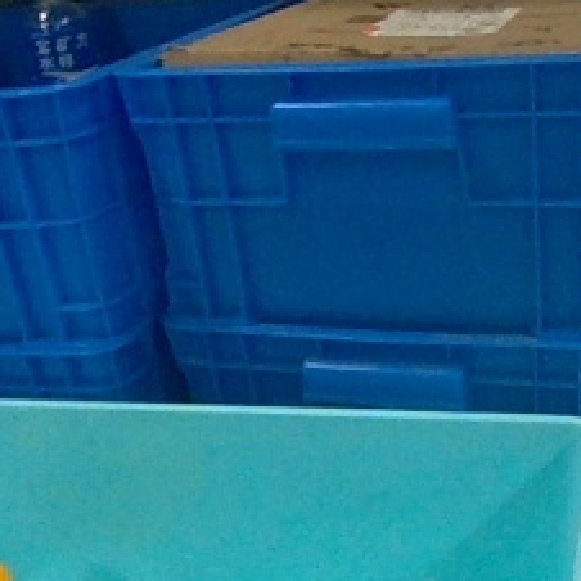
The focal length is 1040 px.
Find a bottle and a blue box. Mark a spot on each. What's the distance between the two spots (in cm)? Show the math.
Bottle: at (60, 29), depth ≈ 87.0 cm
Blue box: at (489, 196), depth ≈ 56.4 cm
Difference across the image ≈ 40.0 cm
Depth difference = 87.0 − 56.4 = 30.6 cm
Straight-line distance = √(difference across the image² + depth difference²) = √(40.0² + 30.6²) = 50.4 cm
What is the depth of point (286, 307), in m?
0.63
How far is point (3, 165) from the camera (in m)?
0.59
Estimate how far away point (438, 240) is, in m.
0.58
